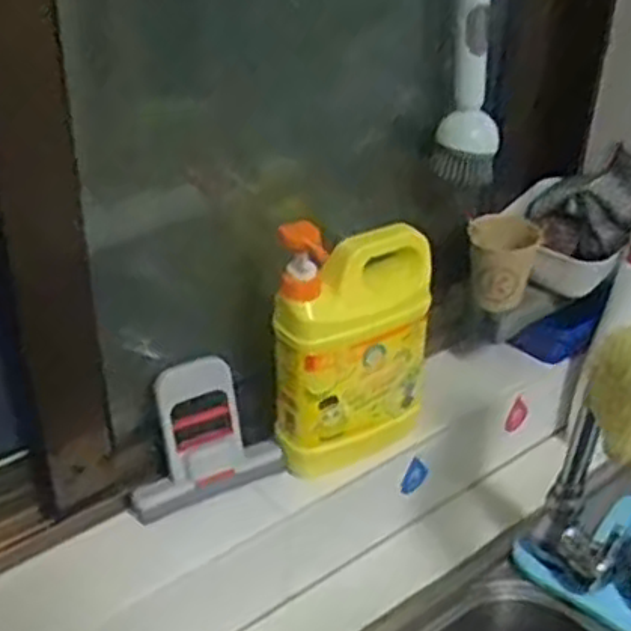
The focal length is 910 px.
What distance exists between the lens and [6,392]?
742 mm

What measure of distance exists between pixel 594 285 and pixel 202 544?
1.631ft

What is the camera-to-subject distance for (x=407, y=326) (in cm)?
82.1

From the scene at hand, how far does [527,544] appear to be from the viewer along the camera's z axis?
0.913 metres

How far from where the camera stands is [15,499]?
0.773 m

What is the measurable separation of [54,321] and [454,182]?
462 mm

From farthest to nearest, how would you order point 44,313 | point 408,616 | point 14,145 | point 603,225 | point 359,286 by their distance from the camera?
point 603,225
point 408,616
point 359,286
point 44,313
point 14,145

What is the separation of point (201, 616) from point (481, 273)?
443 mm

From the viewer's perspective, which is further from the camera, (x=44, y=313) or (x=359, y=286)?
(x=359, y=286)

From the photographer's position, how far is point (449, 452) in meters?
1.006

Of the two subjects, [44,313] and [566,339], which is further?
[566,339]

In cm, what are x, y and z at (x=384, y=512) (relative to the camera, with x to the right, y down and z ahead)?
(7.4, 20.9, 96.4)

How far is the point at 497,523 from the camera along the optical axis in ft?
3.301

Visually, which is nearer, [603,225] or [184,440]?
[184,440]

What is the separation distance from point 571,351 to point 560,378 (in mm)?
35

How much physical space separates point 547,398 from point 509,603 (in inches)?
9.79

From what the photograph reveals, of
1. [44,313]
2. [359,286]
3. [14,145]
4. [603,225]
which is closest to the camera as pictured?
[14,145]

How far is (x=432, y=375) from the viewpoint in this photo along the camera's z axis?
99.5 cm

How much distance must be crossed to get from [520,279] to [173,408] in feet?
1.227

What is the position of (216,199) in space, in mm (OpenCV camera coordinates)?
(-100, -117, 919)

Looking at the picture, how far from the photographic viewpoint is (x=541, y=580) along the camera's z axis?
2.940 ft

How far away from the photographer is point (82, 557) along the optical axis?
2.624ft

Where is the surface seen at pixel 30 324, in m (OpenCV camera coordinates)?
(-0.223, 0.007, 0.719)
